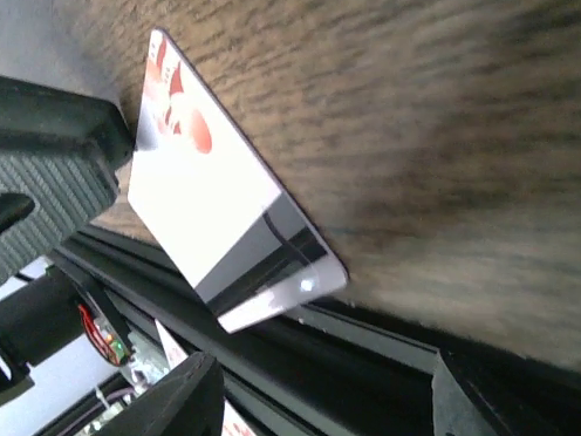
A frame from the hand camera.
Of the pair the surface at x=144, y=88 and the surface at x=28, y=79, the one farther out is the surface at x=28, y=79.
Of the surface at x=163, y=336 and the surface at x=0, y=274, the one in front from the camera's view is the surface at x=0, y=274.
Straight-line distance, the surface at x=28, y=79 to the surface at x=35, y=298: 0.274 m.
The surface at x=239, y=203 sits 0.091 m from the camera.
